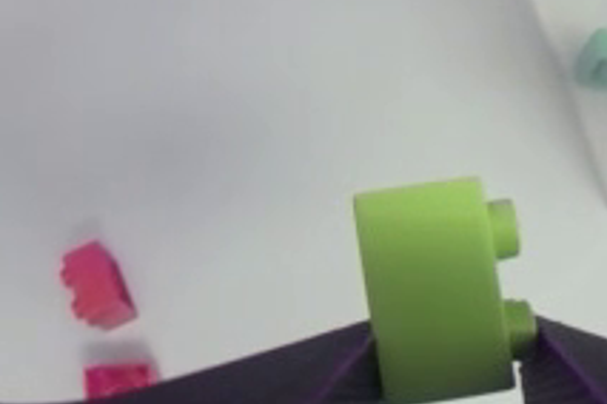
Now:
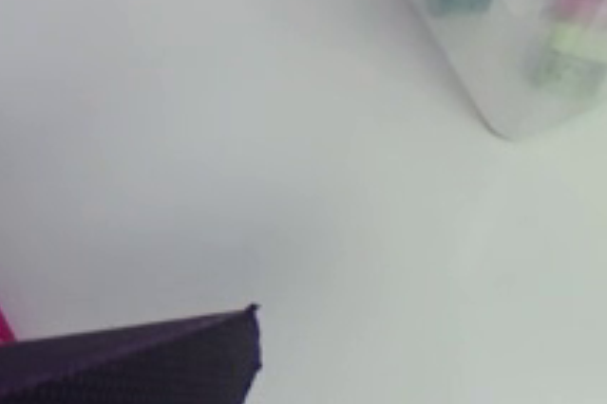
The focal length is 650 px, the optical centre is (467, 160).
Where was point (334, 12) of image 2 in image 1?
[487, 57]
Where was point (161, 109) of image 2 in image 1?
[309, 113]
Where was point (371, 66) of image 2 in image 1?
[513, 119]
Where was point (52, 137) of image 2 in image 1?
[196, 115]
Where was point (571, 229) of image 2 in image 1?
out of view
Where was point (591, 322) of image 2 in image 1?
out of view
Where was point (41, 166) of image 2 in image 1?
[181, 140]
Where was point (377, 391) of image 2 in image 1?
out of view
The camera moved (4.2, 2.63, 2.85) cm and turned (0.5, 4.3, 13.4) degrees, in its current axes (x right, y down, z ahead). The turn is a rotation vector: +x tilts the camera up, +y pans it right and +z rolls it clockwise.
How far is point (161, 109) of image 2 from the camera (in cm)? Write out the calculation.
Same point in image 1: (309, 113)
Lens distortion: too large to triangulate
Estimated depth ≈ 29.8 cm
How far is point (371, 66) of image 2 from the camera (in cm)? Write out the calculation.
Same point in image 1: (513, 119)
Lens distortion: small
Without the rotation = (513, 119) rotated by (-0.5, -4.3, -13.4) degrees = (455, 121)
Disparity in x = 455 − 371 = 84 px
Pixels from centre = 455 − 467 = -12 px
Depth = (focal length × move right − pixels from centre × move ahead) / disparity = (650 × 4.2 − (-12) × 2.85) / 84 = (2730 − (-34.2)) / 84 = 2764.2 / 84 = 32.9 cm
